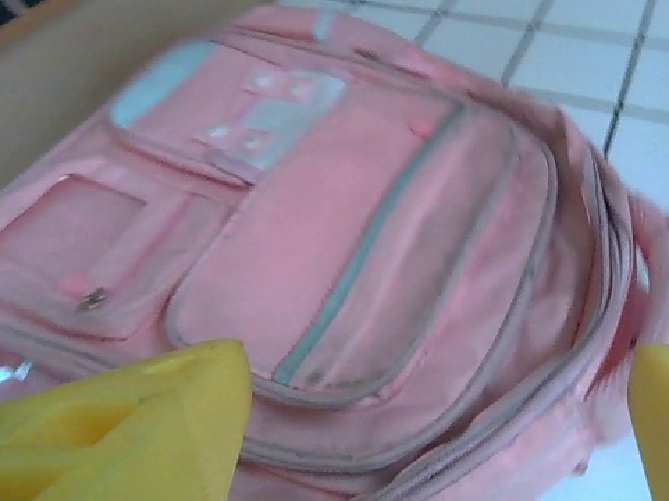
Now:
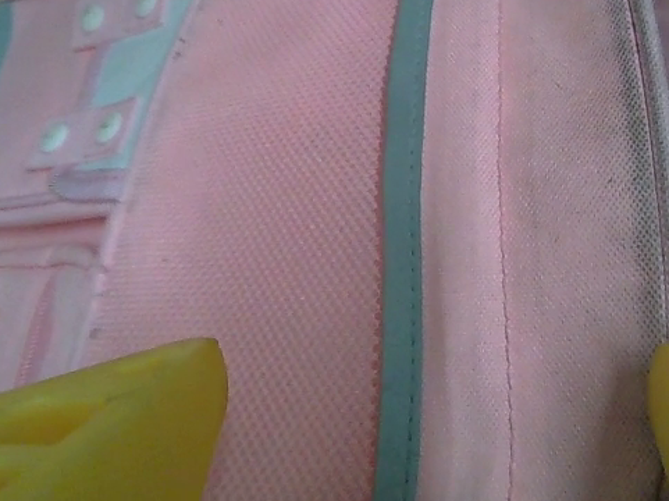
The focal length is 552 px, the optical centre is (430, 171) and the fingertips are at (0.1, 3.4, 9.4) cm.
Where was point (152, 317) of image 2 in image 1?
[255, 241]
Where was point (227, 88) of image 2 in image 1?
[329, 157]
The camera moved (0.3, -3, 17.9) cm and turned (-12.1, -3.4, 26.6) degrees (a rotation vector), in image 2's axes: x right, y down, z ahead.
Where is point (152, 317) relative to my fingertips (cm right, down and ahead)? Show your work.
In image 1: (255, 241)
Lens distortion: small
Without the rotation = (255, 241) rotated by (12.1, 3.4, -26.6) degrees = (314, 189)
Disparity in x = 314 - 152 = 162 px
Pixels from centre = 314 - 430 = -116 px
Depth = (focal length * move right - pixels from centre * move ahead) / disparity = (552 * 0.3 - (-116) * 17.9) / 162 = (165.6 - (-2076.4)) / 162 = 2242 / 162 = 13.8 cm
Right of the camera = (x - centre x) * depth / focal length = (152 - 430) * 13.8 / 552 = -7.0 cm
Down from the camera = (y - centre y) * depth / focal length = (317 - 171) * 13.8 / 552 = 3.7 cm
From the fingertips = (right, down, depth) - fingertips = (-7.0, 3.7, 13.8) - (0.1, 3.4, 9.4) = (-7.1, 0.3, 4.4) cm
Between the fingers? no
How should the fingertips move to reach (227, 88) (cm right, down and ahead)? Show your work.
In image 1: (329, 157)
Lens distortion: small
Without the rotation = (329, 157) rotated by (12.1, 3.4, -26.6) degrees = (338, 83)
Disparity in x = 338 - 227 = 111 px
Pixels from centre = 338 - 430 = -92 px
Depth = (focal length * move right - pixels from centre * move ahead) / disparity = (552 * 0.3 - (-92) * 17.9) / 111 = (165.6 - (-1646.8)) / 111 = 1812.4 / 111 = 16.3 cm
Right of the camera = (x - centre x) * depth / focal length = (227 - 430) * 16.3 / 552 = -6.0 cm
Down from the camera = (y - centre y) * depth / focal length = (88 - 171) * 16.3 / 552 = -2.5 cm
From the fingertips = (right, down, depth) - fingertips = (-6.0, -2.5, 16.3) - (0.1, 3.4, 9.4) = (-6.1, -5.9, 6.9) cm
Between the fingers? no
